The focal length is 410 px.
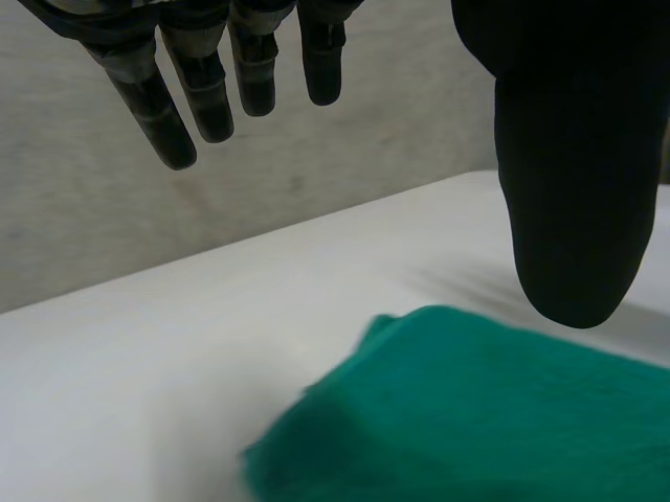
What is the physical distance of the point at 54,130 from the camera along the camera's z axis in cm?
55.0

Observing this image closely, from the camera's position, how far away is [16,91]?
51.9cm

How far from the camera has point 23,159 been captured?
21.32 inches

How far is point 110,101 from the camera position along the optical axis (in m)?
0.571
